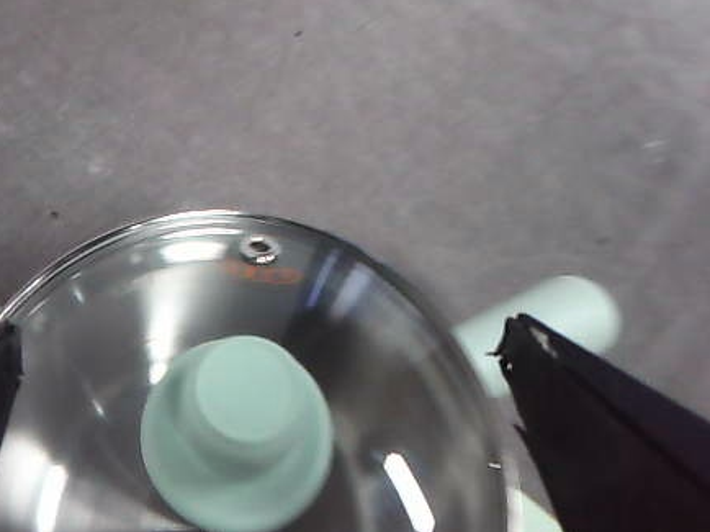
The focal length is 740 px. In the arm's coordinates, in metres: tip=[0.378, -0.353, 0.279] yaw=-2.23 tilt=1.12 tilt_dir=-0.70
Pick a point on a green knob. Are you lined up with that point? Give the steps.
Green knob: pixel (234, 432)
Where the gripper would land, going straight down: (244, 511)
Offset right in the picture ≈ -0.004 m
Offset up in the picture ≈ 0.010 m
Picture right, in the arm's axes = (cos(yaw), sin(yaw)) = (cos(-2.23), sin(-2.23)) = (-0.612, -0.790)
Picture up, in the arm's axes = (-sin(yaw), cos(yaw)) = (0.790, -0.612)
Move = offset right × picture right + offset up × picture up = -0.004 × (-0.612, -0.790) + 0.010 × (0.790, -0.612) = (0.010, -0.003) m
New position = tip + move = (0.378, -0.353) + (0.010, -0.003) = (0.388, -0.356) m
Length of the move = √(0.010² + (-0.003)²) = 0.010 m
Lined up (within 0.02 m)? 0.010 < 0.02, so yes
